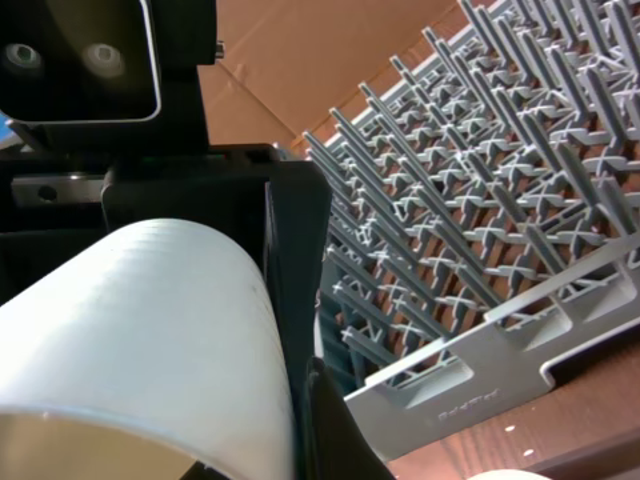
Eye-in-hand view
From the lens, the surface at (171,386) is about 62 mm away.
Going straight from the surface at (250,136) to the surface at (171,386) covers 765 mm.
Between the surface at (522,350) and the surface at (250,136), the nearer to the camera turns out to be the surface at (522,350).
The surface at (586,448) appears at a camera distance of 293 mm.
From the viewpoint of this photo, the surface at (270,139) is 791 mm away.
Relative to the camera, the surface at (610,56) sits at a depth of 442 mm.
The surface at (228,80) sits 742 mm from the camera.
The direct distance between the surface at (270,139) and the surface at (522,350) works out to 602 mm.
